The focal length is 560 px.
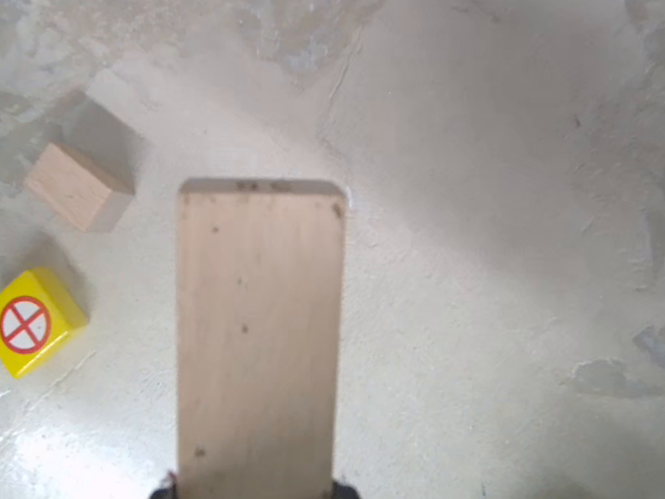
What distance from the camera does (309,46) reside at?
0.755ft

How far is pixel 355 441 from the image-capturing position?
0.771ft

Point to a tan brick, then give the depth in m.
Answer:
[257, 364], 0.084 m

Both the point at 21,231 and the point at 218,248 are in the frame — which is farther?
the point at 21,231

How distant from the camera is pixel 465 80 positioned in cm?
23.4

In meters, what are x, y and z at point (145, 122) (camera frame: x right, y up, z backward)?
(-0.078, 0.050, -0.226)

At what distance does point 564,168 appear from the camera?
23.8 centimetres

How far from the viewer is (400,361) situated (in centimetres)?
23.5

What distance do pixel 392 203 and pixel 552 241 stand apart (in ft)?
0.21

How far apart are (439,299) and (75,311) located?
14.6 cm

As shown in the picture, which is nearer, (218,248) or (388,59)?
(218,248)

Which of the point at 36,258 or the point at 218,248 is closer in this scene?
the point at 218,248

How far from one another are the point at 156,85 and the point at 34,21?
0.06 m

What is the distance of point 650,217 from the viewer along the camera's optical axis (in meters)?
0.24

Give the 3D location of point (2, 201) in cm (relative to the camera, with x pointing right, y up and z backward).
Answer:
(-14.0, 1.9, -22.3)

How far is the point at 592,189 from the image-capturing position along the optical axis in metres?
0.24

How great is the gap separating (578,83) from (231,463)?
0.21m

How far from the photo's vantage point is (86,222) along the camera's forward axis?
0.646 ft
